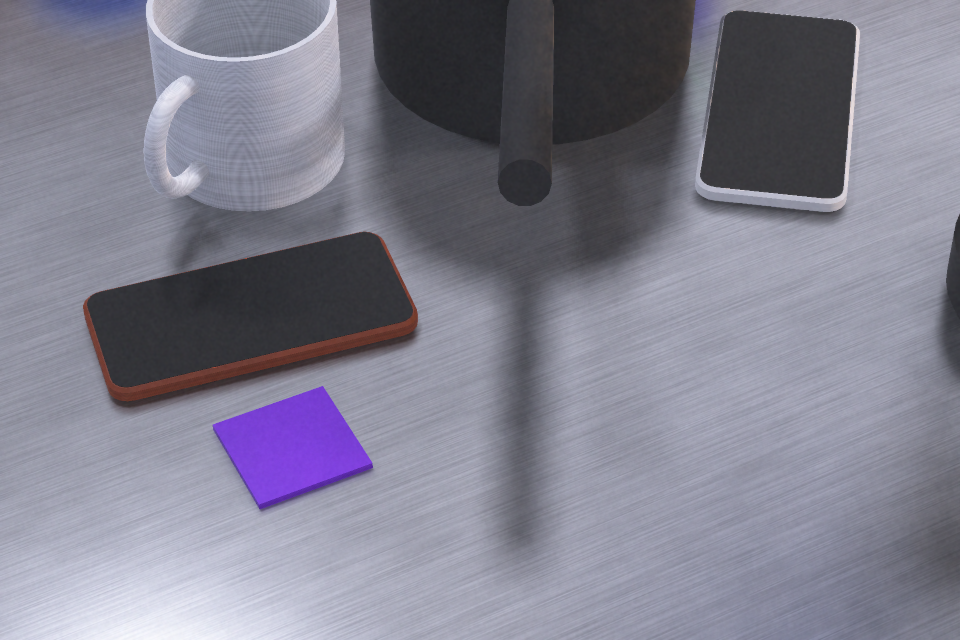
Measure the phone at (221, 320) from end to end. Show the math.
True span ≈ 14.2 cm
Opposite edges: (95, 351), (401, 277)
Span in the image = √((401 - 95)² + (351 - 277)²) = 315 px
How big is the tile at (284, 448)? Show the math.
True span ≈ 5.2 cm
Opposite edges: (235, 467), (347, 426)
Span in the image = √((347 - 235)² + (467 - 426)²) = 119 px
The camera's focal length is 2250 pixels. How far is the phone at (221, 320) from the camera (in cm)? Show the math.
Depth = focal length × true span / span in the image = 2250 × 14.2 / 315 = 101.4 cm
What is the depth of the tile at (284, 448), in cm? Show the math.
Depth = focal length × true span / span in the image = 2250 × 5.2 / 119 = 98.3 cm
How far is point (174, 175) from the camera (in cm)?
108.8
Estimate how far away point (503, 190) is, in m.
0.915
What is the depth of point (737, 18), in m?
1.177
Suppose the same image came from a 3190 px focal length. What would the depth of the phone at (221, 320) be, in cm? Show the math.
Depth = focal length × true span / span in the image = 3190 × 14.2 / 315 = 143.8 cm
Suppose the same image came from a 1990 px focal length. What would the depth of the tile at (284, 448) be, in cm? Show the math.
Depth = focal length × true span / span in the image = 1990 × 5.2 / 119 = 87.0 cm
